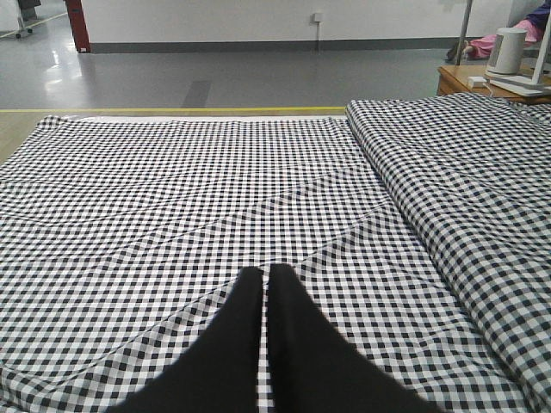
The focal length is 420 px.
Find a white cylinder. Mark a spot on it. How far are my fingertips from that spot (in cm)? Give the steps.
Where the fingertips would meet: at (267, 295), depth ≈ 12.0 cm
White cylinder: at (505, 56), depth ≈ 181.4 cm
Ahead = object depth - fingertip depth = 181.4 - 12.0 = 169.4 cm
Right of the fingertips ≈ 101.3 cm
Down from the fingertips ≈ -59.6 cm
Total distance = √(ahead² + right² + down²) = √(169.4² + 101.3² + (-59.6)²) = 206.2 cm
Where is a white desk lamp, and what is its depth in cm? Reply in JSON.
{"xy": [521, 85], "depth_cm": 170.2}
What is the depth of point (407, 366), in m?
0.60
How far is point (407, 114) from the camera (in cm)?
127.0
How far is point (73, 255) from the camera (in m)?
0.83
